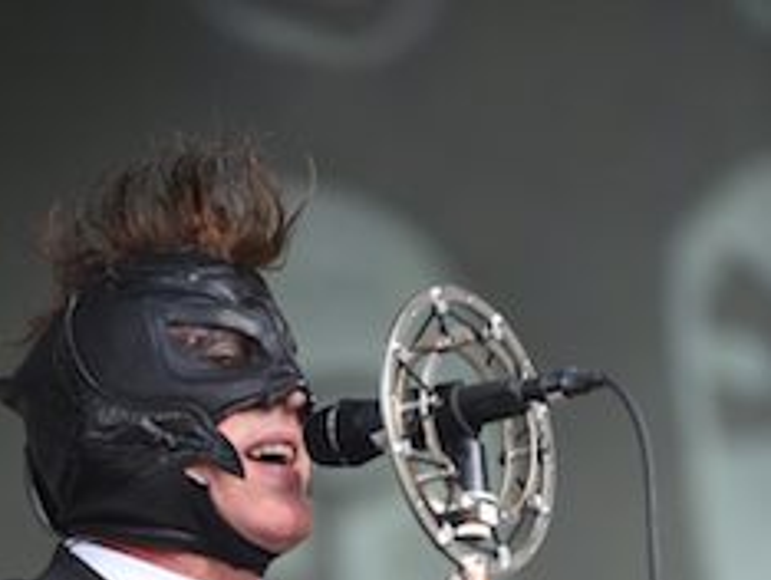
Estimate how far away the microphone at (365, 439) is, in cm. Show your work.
Edge pixels: (306, 432), (607, 384)
Actual size across the view ≈ 23.8 cm
Size in pixels = √((607 - 306)² + (432 - 384)²) = 305 px
Focal length ≈ 7400 px
Depth = focal length · actual size / size in pixels = 7400 · 23.8 / 305 = 577.4 cm
